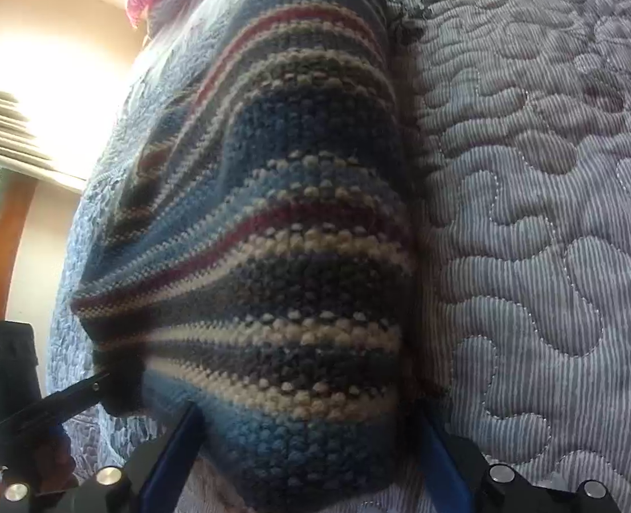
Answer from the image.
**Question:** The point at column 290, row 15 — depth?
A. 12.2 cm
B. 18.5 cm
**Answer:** A. 12.2 cm

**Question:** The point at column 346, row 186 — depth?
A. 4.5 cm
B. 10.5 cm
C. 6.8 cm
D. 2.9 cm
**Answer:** B. 10.5 cm

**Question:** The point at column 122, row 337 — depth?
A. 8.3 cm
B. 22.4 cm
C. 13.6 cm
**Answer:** B. 22.4 cm

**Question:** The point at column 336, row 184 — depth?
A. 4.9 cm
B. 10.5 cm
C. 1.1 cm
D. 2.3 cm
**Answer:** B. 10.5 cm

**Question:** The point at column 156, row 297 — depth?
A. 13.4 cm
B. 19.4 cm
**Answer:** B. 19.4 cm

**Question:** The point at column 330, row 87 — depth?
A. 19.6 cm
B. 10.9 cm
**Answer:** B. 10.9 cm

